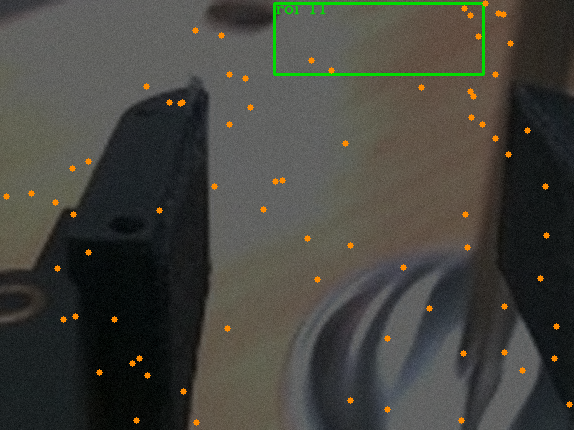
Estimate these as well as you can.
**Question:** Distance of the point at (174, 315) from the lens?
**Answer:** About 8.0 centimetres

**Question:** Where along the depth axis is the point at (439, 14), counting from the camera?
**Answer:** About 56.0 centimetres

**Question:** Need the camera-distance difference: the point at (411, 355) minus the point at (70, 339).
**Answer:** About 29.1 centimetres

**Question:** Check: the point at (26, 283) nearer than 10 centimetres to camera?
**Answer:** Yes

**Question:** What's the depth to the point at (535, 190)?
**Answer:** About 9.6 centimetres

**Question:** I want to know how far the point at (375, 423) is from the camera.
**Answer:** About 33.4 centimetres

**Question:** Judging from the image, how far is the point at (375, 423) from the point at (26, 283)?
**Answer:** About 27.7 centimetres

